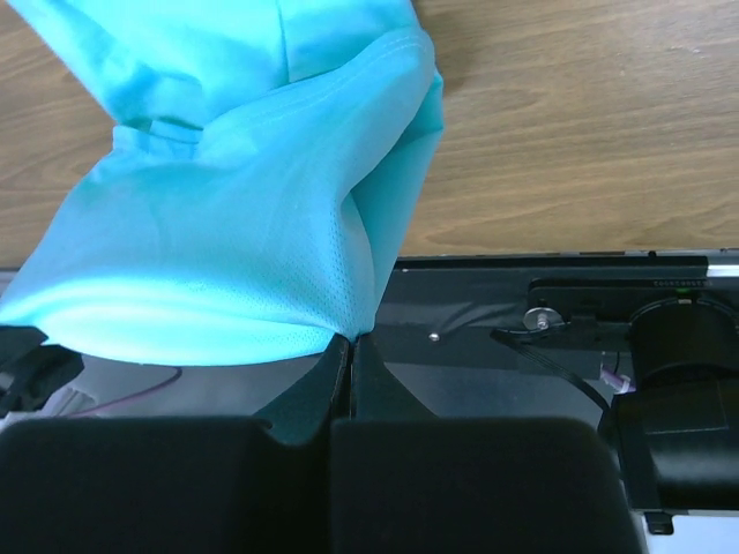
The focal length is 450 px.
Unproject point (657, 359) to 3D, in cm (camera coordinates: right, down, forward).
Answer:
(17.5, 4.9, 27.6)

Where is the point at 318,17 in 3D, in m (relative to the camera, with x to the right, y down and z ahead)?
(-0.029, -0.141, 0.242)

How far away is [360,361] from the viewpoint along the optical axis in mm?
113

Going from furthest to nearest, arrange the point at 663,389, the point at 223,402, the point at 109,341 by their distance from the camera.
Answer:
the point at 223,402 > the point at 663,389 > the point at 109,341

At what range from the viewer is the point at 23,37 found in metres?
0.315

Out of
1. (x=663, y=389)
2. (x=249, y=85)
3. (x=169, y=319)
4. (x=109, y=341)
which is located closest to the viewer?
(x=169, y=319)

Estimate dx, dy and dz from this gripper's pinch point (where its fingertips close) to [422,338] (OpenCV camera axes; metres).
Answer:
(0.051, 0.035, 0.268)

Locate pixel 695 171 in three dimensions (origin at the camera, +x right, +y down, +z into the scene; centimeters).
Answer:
(18.0, -6.0, 25.0)

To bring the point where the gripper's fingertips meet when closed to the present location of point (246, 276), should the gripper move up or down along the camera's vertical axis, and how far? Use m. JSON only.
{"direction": "up", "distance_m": 0.021}

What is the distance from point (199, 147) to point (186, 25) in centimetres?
6.9

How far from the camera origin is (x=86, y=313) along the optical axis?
218mm

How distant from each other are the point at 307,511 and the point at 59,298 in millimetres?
227

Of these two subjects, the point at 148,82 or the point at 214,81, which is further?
the point at 148,82

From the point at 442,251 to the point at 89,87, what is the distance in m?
0.271

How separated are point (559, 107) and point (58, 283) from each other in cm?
27.9

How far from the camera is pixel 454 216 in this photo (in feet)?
1.044

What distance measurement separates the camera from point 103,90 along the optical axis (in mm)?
304

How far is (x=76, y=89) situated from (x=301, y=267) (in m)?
0.301

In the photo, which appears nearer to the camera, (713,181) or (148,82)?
(713,181)

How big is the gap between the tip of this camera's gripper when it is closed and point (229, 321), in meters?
0.051

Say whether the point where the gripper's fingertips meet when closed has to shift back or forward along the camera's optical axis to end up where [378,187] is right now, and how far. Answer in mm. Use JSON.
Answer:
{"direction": "forward", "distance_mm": 53}

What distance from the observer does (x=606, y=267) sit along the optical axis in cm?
31.2

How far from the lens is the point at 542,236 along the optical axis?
30.8cm

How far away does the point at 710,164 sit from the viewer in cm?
24.6

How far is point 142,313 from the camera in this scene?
193mm

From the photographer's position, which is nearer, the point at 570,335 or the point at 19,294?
the point at 19,294

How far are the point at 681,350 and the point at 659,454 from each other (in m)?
0.078
